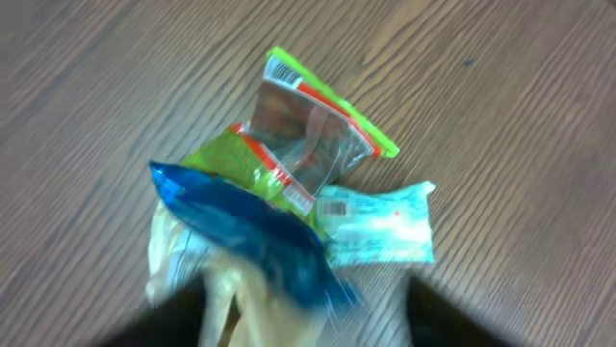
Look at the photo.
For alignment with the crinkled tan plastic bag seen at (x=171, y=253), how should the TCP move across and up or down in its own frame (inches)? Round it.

Left: 4 inches and down: 4 inches

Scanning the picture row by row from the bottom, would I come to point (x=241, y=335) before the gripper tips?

Yes

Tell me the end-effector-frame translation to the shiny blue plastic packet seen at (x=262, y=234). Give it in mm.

Left: 36 millimeters, down: 82 millimeters and forward: 140 millimeters

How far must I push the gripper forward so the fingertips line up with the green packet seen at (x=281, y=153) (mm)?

~170 millimeters

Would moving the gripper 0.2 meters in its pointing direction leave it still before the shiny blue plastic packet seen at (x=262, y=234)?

No

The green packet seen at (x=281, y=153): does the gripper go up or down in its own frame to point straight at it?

Down

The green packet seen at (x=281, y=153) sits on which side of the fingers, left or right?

Left

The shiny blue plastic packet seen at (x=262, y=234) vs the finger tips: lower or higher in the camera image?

Higher

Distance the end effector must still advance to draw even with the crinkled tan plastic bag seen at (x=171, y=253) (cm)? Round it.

~14 centimeters

